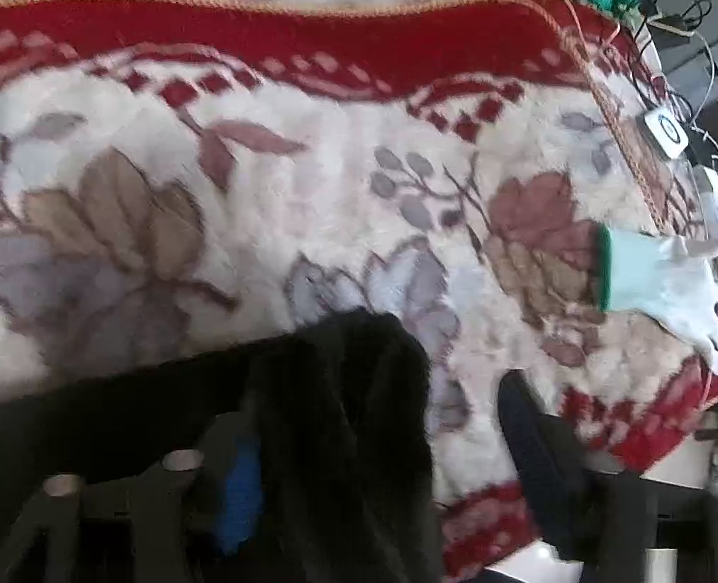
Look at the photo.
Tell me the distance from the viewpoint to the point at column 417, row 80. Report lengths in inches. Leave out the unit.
15.2

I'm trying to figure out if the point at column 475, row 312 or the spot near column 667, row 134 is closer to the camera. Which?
point at column 475, row 312

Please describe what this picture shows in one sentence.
The picture shows a gripper with its jaws apart near a dark, soft piece of fabric on a plush floral blanket, with a white glove and some cables off to the right.

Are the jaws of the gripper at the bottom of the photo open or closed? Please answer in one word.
Open

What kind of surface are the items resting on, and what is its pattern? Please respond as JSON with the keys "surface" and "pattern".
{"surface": "plush blanket", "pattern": "leaves and flowers"}

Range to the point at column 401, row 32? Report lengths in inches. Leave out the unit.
15.2

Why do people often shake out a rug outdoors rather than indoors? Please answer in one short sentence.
Shaking it outdoors keeps the loosened dust and dirt from settling inside the home.

